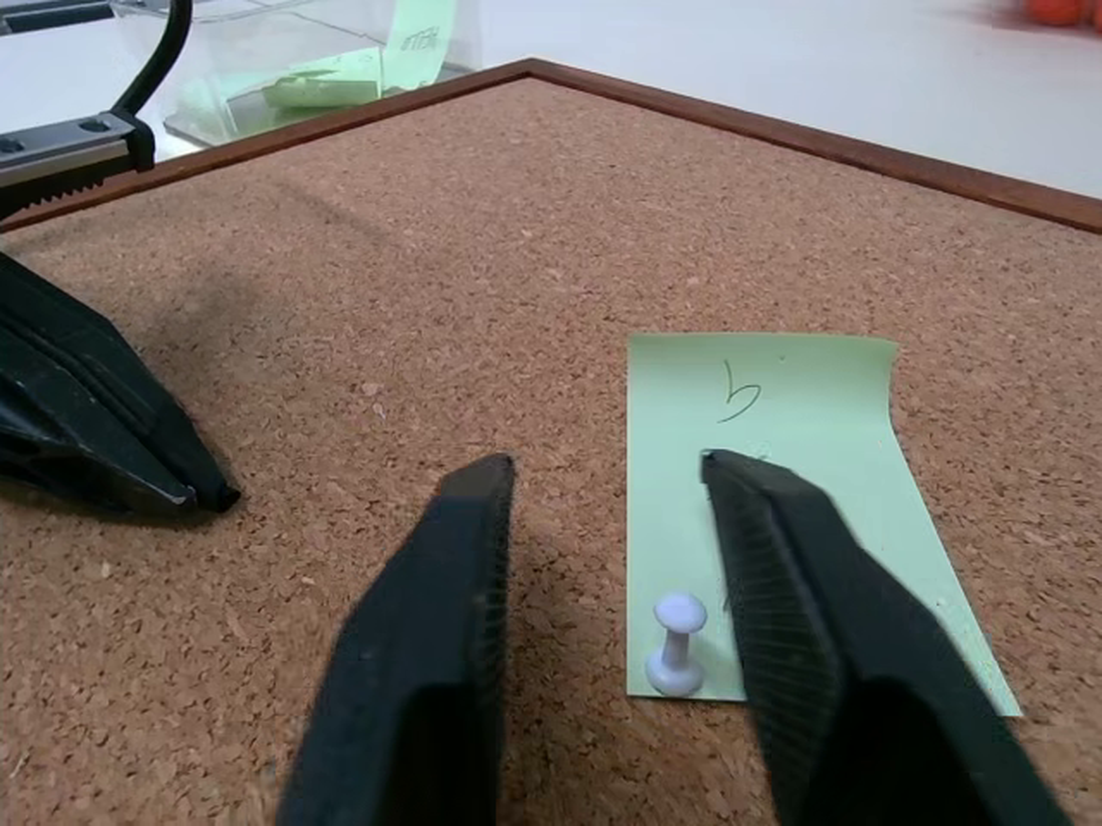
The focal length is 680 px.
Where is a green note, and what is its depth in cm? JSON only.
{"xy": [415, 52], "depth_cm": 33.5}
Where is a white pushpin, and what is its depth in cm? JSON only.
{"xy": [675, 675], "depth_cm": 9.0}
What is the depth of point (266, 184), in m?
0.235
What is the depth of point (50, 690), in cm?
9.6
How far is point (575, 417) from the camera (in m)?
0.135
